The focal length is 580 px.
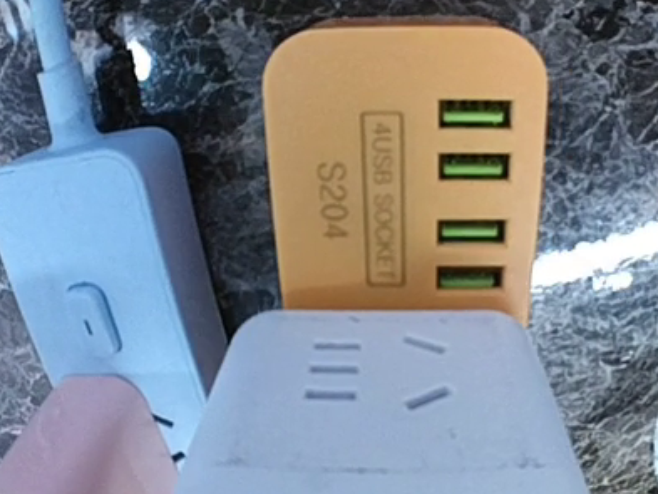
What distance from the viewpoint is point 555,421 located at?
0.074 m

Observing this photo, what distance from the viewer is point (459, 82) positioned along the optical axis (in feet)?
0.297

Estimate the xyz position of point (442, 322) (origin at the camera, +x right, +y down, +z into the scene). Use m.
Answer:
(0.020, 0.013, 0.097)

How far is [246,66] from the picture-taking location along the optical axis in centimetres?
12.3

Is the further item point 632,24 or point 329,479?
point 632,24

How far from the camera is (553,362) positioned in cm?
14.8

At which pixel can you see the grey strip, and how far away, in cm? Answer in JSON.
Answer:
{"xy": [101, 255], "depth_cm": 11.6}

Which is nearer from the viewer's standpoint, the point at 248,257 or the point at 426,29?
the point at 426,29

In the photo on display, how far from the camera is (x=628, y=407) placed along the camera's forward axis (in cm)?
15.3

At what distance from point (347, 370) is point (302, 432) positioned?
15 millimetres

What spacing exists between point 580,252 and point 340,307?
6.5 cm

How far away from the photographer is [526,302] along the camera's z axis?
10.7 cm

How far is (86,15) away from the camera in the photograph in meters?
0.122

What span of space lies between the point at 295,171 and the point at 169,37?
0.168 feet

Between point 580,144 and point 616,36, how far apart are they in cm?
2.7

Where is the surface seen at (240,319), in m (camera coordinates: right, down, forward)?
(-0.024, 0.019, 0.152)

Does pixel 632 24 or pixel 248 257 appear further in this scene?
pixel 248 257

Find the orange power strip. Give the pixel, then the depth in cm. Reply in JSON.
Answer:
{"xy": [402, 146], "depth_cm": 9.6}

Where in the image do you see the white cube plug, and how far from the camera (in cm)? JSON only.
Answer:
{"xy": [377, 464], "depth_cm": 6.9}

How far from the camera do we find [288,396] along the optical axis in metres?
0.082
